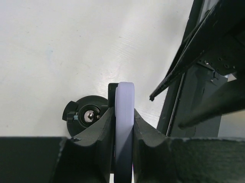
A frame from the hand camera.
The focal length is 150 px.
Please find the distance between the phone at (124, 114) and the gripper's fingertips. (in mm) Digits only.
45

